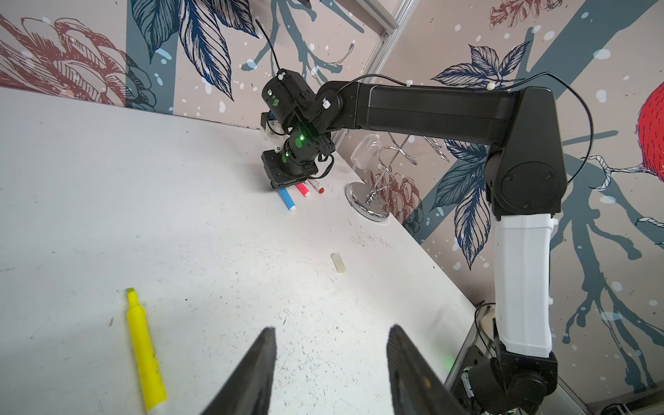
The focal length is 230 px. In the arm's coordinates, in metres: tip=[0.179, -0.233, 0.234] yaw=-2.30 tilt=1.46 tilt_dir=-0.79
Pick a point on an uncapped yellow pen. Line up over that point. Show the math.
Uncapped yellow pen: at (144, 345)
Going straight down, the gripper lands: below the picture
Error right in the picture ≈ -0.091 m
Error up in the picture ≈ 0.070 m
Picture right, in the arm's axes = (cos(yaw), sin(yaw)) = (cos(-2.30), sin(-2.30)) = (-0.666, -0.746)
Picture up, in the arm's axes = (-sin(yaw), cos(yaw)) = (0.746, -0.666)
Move = error right × picture right + error up × picture up = -0.091 × (-0.666, -0.746) + 0.070 × (0.746, -0.666) = (0.113, 0.021) m
Target = tip + move = (0.179, -0.233) + (0.113, 0.021) = (0.292, -0.212) m
Length of the move = √(0.113² + 0.021²) = 0.115 m
Lined up before moving (within 0.02 m)? 0.115 ≥ 0.02, so no
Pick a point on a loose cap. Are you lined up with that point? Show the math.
Loose cap: at (338, 263)
Going straight down, the gripper lands: below the picture
Error right in the picture ≈ 0.140 m
Error up in the picture ≈ 0.273 m
Picture right, in the arm's axes = (cos(yaw), sin(yaw)) = (cos(-2.30), sin(-2.30)) = (-0.666, -0.746)
Picture up, in the arm's axes = (-sin(yaw), cos(yaw)) = (0.746, -0.666)
Move = error right × picture right + error up × picture up = 0.140 × (-0.666, -0.746) + 0.273 × (0.746, -0.666) = (0.110, -0.286) m
Target = tip + move = (0.179, -0.233) + (0.110, -0.286) = (0.289, -0.519) m
Length of the move = √(0.110² + (-0.286)²) = 0.306 m
Lined up (within 0.02 m)? 0.306 ≥ 0.02, so no
